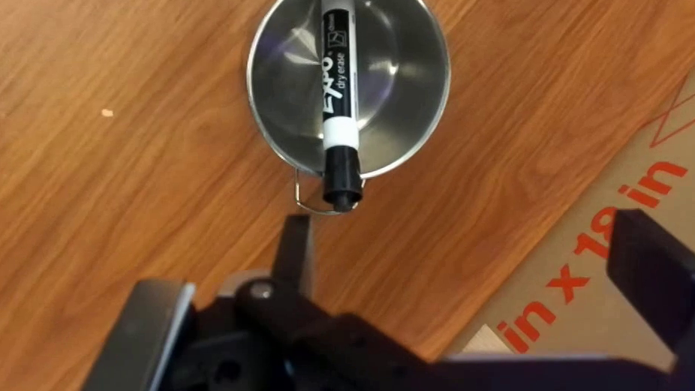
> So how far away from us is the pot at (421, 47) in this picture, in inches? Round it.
It's 12 in away.
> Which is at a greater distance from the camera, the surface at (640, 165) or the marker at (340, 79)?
It's the surface at (640, 165).
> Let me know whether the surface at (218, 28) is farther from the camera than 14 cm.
yes
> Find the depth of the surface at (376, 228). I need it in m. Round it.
The camera is 0.35 m from the surface at (376, 228).
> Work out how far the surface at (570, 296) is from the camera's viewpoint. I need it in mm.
The depth is 348 mm.
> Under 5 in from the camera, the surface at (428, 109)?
no
